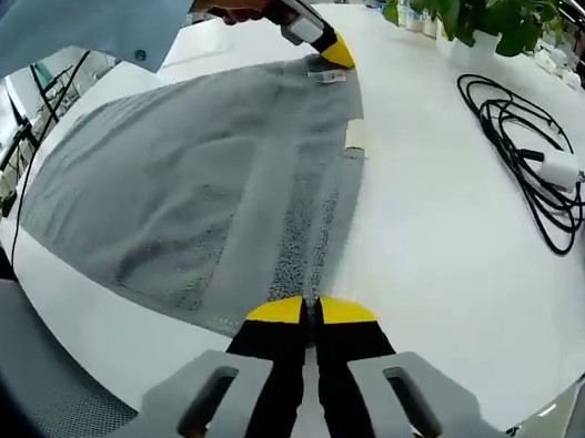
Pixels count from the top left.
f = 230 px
The spot at (236, 10) has a depth from the camera of 7 inches.
Along the optical axis, the spot at (417, 69) is offset behind the spot at (462, 156) by 4 inches.
Along the camera's viewing axis, the spot at (265, 113) is 9 inches out.
Measured in 3D, the distance from the spot at (236, 248) to the spot at (265, 113) is 6 inches.
Looking at the spot at (153, 154) and the spot at (236, 248), the camera sits closer to the spot at (236, 248).
Measured from the camera, the spot at (357, 219) is 6 inches away.
